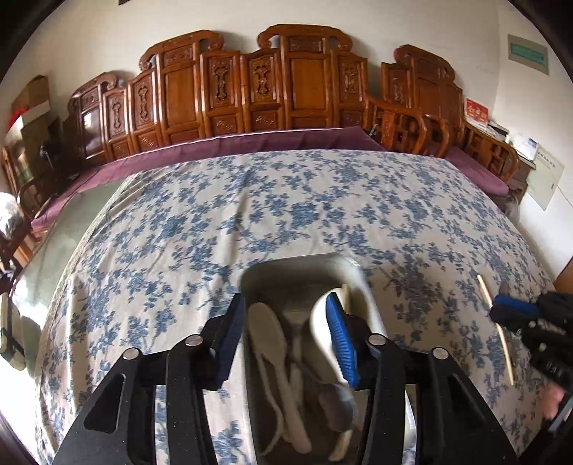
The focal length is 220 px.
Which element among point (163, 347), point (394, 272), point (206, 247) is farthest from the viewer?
point (206, 247)

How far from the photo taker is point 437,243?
0.312 m

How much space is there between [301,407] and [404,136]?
95.8cm

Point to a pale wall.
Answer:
(465, 32)

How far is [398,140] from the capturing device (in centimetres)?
81.5

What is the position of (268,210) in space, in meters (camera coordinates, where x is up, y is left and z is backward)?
(0.056, 0.031, -0.375)

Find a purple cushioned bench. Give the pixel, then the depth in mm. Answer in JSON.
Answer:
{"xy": [229, 146], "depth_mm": 888}

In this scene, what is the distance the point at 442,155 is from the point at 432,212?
53.7 centimetres

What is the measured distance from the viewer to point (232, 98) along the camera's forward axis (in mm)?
964

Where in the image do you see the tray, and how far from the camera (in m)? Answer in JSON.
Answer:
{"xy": [297, 264], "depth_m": 0.232}

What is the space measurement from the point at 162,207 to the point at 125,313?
0.784ft

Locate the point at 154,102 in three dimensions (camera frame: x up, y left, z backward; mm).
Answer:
(808, 754, -905)

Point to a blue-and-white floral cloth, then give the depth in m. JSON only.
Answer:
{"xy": [286, 200], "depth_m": 0.395}

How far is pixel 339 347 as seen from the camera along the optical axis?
0.084 meters

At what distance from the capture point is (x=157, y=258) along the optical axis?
0.301m

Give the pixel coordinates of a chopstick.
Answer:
[505, 348]

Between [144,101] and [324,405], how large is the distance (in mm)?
1495

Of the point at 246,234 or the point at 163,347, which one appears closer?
the point at 163,347

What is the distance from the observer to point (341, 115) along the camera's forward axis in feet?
3.469

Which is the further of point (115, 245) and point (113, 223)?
point (113, 223)

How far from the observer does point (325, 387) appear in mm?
178

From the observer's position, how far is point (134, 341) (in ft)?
0.672
